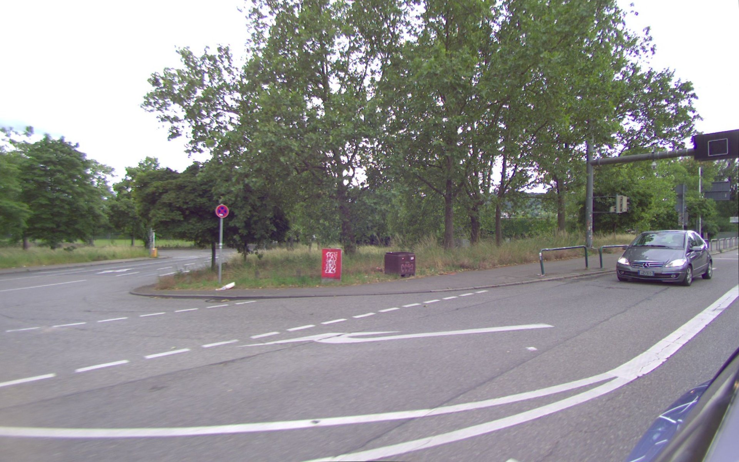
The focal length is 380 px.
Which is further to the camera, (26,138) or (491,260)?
(26,138)

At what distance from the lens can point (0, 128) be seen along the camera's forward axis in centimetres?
4001

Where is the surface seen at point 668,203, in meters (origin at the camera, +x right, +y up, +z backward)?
(35.78, 2.62, -44.93)

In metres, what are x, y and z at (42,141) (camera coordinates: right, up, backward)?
(-29.35, 7.47, -34.77)

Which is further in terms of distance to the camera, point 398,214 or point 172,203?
point 398,214

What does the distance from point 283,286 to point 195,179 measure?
729 centimetres

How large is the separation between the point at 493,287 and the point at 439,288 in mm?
1596

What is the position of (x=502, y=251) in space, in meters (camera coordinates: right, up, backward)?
(5.80, -1.00, -16.04)

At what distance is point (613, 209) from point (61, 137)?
4515 cm

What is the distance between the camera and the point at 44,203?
35.1 meters

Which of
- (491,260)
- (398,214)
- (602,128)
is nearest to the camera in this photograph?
(491,260)

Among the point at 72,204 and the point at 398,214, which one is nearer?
the point at 72,204

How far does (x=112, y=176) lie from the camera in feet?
230

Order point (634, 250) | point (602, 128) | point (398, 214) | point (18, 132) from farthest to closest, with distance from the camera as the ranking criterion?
point (398, 214)
point (18, 132)
point (602, 128)
point (634, 250)

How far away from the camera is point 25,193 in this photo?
3358 cm

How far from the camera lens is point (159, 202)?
15.9 metres

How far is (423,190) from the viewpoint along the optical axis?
29.9m

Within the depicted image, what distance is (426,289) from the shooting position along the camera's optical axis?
1035cm

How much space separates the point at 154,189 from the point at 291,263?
7.01 metres

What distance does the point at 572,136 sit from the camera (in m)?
20.3

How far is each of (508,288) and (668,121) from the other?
25.4 meters

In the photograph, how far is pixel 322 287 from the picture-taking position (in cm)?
1093

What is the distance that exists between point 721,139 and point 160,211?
2572cm
